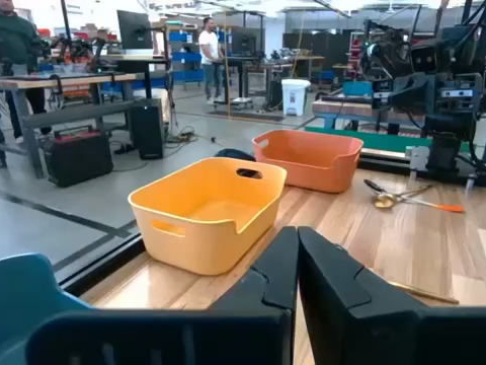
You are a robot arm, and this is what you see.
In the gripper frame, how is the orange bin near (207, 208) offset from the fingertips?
11.1 centimetres to the left; 16.0 centimetres down; 39.1 centimetres forward
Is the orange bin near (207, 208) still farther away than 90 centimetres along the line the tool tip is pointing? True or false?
False
